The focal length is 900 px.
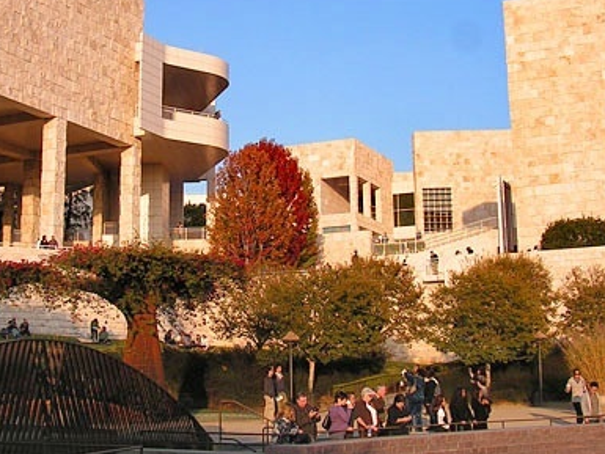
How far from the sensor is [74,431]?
12198 millimetres

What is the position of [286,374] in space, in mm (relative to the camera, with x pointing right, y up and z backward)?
(-522, -4845, -29639)

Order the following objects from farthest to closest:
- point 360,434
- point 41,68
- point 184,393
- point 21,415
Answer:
point 41,68
point 184,393
point 360,434
point 21,415

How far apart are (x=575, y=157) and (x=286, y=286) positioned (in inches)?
704

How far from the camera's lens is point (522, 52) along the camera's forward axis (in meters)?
42.9

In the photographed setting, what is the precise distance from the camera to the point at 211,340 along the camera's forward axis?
1452 inches

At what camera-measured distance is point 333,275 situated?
98.8 feet

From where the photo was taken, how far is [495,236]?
41.8 meters

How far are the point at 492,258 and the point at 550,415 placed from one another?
9.46 meters

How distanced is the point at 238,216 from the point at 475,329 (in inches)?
719

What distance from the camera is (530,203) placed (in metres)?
41.9

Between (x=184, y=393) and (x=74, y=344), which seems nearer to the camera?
(x=74, y=344)

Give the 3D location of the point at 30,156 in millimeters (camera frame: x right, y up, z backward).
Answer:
(-15575, 4046, -50800)

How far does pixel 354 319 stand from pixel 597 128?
18.1m

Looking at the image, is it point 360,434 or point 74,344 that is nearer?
point 74,344

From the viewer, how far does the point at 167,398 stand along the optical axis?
15.0 meters

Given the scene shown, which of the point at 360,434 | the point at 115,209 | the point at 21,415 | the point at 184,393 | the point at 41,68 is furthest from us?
the point at 115,209

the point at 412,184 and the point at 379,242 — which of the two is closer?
the point at 379,242

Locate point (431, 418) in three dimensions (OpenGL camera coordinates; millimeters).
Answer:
(2571, -3832, -18220)

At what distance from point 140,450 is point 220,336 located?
2139 centimetres

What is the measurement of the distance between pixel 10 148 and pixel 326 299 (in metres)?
27.0

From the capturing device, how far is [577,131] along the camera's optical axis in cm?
4131

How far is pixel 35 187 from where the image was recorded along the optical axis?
50025 millimetres
